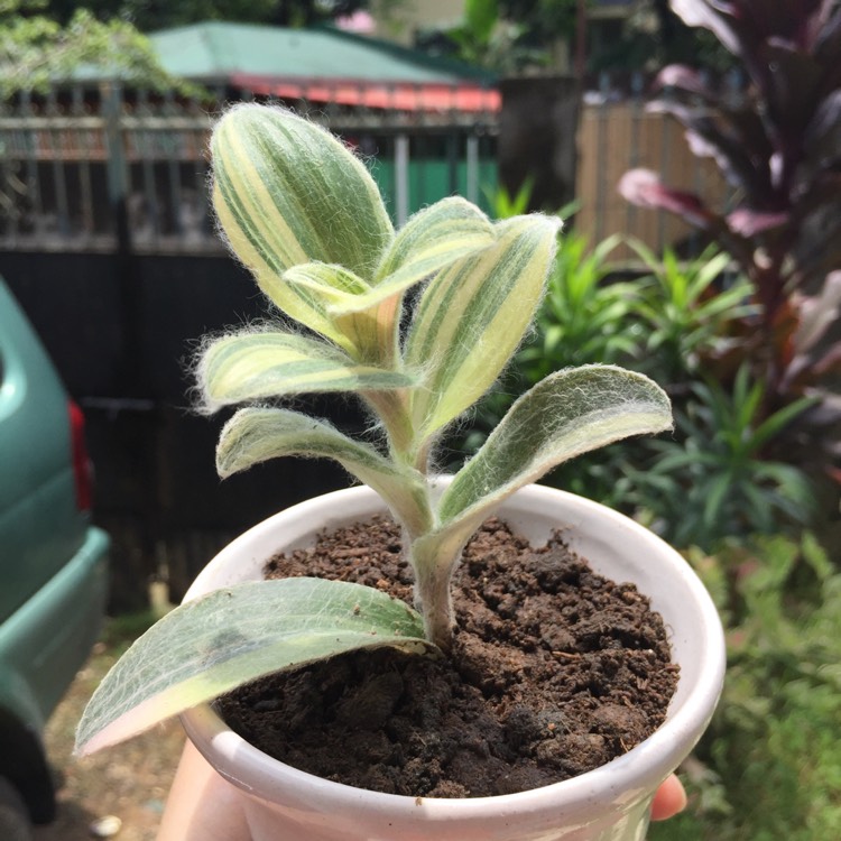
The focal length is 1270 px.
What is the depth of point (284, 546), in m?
0.276
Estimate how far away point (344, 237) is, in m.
0.231
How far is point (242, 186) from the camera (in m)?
0.224
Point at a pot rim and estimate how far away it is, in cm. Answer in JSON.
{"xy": [566, 791], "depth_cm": 20.5}
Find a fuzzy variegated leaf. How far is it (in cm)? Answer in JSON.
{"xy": [238, 648], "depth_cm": 21.8}
